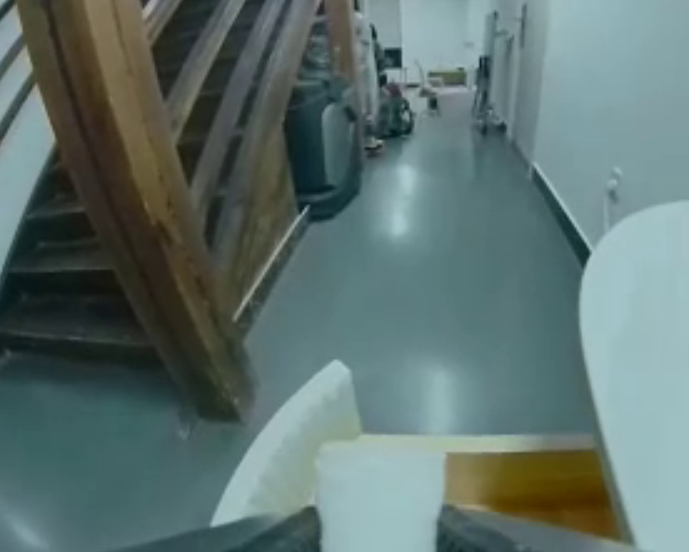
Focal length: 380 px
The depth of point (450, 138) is 10.5 feet.
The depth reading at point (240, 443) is 3.1 feet.
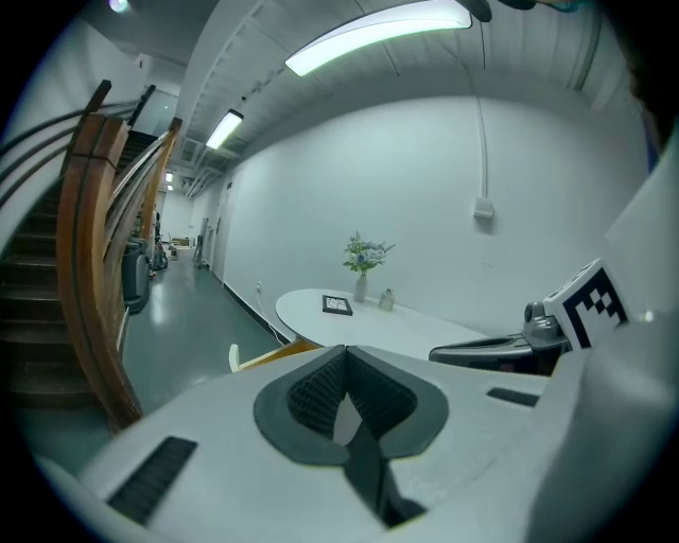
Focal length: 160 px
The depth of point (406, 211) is 2.7 feet.
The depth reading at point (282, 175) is 4.9 feet.
